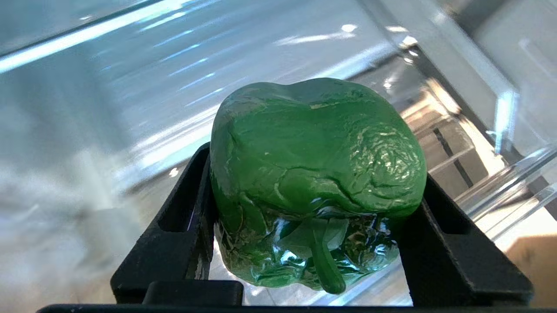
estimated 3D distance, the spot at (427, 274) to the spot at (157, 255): 7.1 centimetres.
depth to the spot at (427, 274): 7.7 centimetres.
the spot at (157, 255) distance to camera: 6.6 centimetres.
